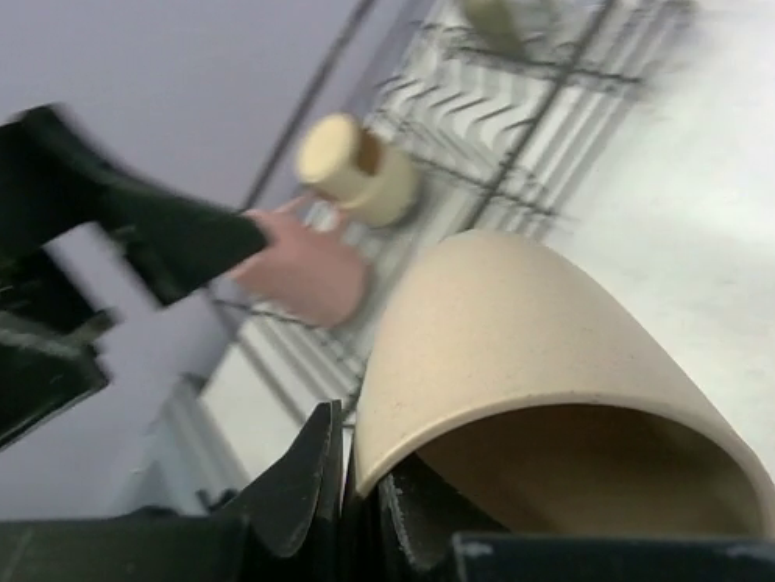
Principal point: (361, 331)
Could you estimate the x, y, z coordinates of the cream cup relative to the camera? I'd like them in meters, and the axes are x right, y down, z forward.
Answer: -0.003, -0.134, 0.493
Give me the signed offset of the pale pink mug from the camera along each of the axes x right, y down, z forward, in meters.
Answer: -0.042, -0.053, 0.504
